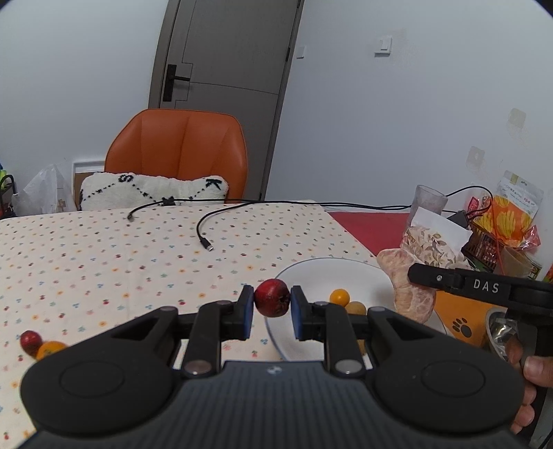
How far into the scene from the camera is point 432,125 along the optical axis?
72.4 cm

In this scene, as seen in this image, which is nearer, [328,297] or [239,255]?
[328,297]

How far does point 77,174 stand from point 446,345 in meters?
1.71

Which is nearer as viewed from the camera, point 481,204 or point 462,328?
point 462,328

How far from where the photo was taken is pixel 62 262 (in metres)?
0.26

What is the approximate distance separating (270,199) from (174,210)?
1.43 meters

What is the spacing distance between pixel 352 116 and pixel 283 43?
33.51 inches

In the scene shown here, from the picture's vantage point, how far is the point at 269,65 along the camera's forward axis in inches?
57.11

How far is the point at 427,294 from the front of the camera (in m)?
0.19

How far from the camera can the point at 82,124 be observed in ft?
3.69

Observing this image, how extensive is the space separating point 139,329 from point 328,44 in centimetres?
155.4

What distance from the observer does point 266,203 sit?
542 mm

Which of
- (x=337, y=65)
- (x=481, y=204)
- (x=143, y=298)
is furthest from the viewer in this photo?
(x=337, y=65)

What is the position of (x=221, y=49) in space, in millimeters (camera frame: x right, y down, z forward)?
(-326, -1117, 1273)

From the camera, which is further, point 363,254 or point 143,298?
point 363,254

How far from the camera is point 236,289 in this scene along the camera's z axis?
29.6 cm

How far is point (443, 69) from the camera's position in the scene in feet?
2.04

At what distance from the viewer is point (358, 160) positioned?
108.3 centimetres

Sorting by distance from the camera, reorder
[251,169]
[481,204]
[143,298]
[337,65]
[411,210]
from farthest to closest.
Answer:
[251,169]
[337,65]
[481,204]
[411,210]
[143,298]

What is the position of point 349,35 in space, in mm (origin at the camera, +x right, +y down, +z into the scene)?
(382, -997, 986)

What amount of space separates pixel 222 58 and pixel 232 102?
1.006ft

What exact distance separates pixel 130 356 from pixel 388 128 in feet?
3.57

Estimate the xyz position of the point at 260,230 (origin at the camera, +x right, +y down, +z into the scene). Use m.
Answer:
(-0.024, -0.002, 0.435)
